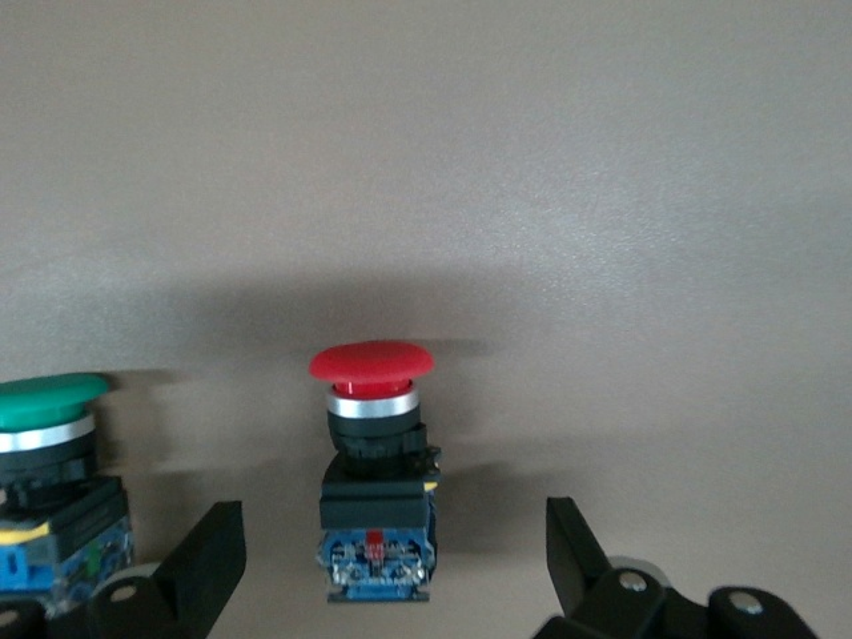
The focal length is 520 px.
### Starting your eye at the green cap at (40,402) in the image and moving it to the red button at (365,369), does your gaze move right or left?
right

### From the camera's view, which side of the green cap at (40,402) should I push, right or left, to slide it toward the red button at (365,369)?
left

